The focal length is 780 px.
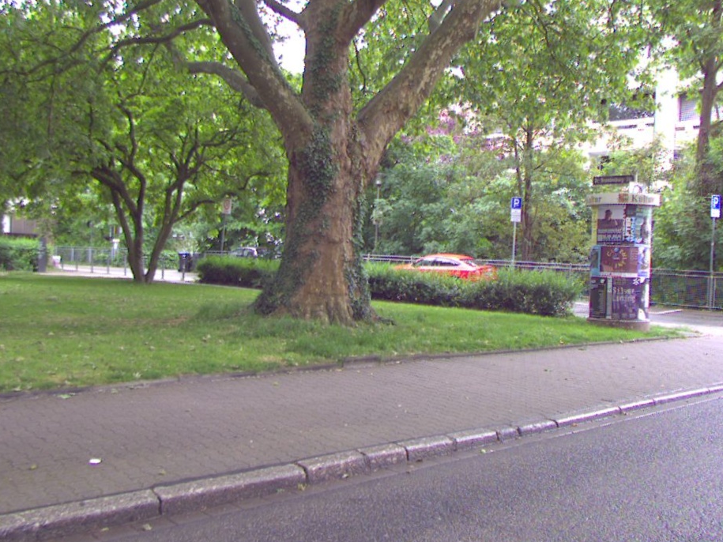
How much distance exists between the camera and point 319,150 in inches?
469

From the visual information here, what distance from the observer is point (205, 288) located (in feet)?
78.3

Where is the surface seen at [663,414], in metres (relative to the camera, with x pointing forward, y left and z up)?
(8.60, -3.19, -1.47)

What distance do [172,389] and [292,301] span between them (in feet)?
14.4

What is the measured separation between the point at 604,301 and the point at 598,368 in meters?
6.10

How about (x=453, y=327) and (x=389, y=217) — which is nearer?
(x=453, y=327)

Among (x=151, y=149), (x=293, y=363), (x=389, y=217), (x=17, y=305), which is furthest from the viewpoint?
(x=389, y=217)

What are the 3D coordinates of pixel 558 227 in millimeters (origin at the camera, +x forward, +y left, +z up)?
(35724, -8668, 1854)

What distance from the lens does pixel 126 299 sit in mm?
17186

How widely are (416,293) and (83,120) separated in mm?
10868

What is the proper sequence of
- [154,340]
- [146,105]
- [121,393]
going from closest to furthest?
1. [121,393]
2. [154,340]
3. [146,105]

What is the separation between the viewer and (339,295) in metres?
12.3

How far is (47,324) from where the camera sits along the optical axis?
1140 cm

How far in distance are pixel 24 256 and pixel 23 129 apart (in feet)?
56.4

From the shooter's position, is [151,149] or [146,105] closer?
[146,105]

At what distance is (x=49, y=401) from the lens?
6902 mm

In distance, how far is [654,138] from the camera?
3679 cm

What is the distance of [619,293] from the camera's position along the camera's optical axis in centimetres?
1674

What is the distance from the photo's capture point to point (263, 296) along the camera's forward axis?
40.3 ft

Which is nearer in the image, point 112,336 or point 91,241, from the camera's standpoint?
point 112,336

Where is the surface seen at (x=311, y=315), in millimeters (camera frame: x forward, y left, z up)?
(11963, 776, -654)

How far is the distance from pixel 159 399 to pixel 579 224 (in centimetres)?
3004

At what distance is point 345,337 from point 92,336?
3.41 m
